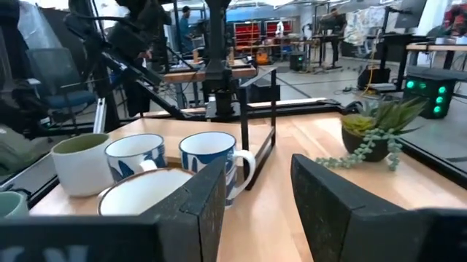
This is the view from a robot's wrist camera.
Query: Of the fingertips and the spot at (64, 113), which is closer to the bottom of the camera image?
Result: the fingertips
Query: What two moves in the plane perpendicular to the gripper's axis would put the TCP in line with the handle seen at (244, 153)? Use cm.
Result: right: 0.5 centimeters, then down: 9.1 centimeters
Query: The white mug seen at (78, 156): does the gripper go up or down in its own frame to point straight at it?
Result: down
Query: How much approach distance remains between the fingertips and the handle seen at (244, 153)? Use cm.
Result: around 20.1 centimeters
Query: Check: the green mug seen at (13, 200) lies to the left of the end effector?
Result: yes
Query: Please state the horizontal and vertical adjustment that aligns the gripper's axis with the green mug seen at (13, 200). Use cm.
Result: left: 25.9 centimeters, then down: 11.2 centimeters
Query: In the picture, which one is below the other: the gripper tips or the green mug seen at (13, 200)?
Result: the green mug seen at (13, 200)
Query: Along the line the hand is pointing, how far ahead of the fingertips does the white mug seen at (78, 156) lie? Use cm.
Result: around 25.0 centimeters
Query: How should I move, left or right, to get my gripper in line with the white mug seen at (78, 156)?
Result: left
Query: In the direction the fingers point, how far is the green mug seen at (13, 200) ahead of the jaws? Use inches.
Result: around 4.9 inches
